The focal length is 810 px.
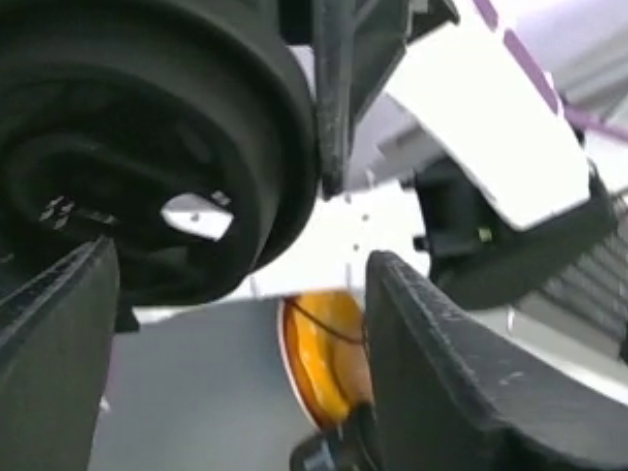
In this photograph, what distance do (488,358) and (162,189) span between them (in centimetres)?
8.0

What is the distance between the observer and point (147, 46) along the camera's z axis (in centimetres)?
13.8

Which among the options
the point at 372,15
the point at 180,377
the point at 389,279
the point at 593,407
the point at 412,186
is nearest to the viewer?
the point at 593,407

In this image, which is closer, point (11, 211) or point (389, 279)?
point (389, 279)

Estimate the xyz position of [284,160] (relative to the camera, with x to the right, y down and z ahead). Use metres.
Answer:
(-0.006, -0.015, 0.156)

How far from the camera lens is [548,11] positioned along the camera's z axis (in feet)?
2.433

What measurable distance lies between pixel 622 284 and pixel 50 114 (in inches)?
32.54

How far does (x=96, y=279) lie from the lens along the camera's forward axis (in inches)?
5.08

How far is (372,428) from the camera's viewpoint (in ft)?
2.617

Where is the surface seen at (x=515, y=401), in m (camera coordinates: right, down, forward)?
(0.020, 0.016, 0.083)

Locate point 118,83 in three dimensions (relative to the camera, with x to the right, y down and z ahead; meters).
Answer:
(-0.034, -0.026, 0.136)

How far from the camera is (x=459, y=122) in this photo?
1.341 feet

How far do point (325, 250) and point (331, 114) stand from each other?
355 mm

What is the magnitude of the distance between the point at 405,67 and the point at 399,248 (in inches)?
6.46

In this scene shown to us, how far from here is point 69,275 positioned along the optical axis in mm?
124

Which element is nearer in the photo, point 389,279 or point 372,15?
point 389,279

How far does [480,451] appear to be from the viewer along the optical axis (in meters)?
0.064

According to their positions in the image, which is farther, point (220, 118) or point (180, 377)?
point (180, 377)

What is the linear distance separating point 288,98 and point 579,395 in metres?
0.083

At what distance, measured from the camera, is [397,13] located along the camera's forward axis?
7.77 inches

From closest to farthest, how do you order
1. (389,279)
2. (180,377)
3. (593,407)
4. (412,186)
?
(593,407)
(389,279)
(412,186)
(180,377)

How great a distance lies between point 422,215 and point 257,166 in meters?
0.390

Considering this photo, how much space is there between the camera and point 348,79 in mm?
172
